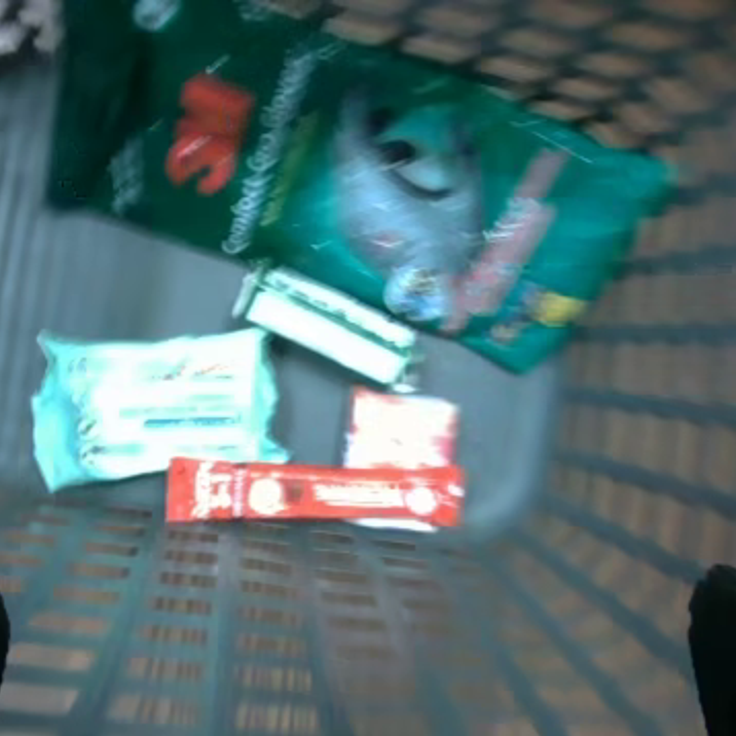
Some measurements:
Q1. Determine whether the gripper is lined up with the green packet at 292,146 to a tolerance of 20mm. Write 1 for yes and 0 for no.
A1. 0

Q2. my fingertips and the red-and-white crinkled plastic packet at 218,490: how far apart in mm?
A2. 269mm

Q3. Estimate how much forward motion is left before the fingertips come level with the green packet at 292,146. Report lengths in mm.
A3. 291mm

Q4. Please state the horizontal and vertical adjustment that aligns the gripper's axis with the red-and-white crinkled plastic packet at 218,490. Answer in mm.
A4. 70mm to the left, 140mm down

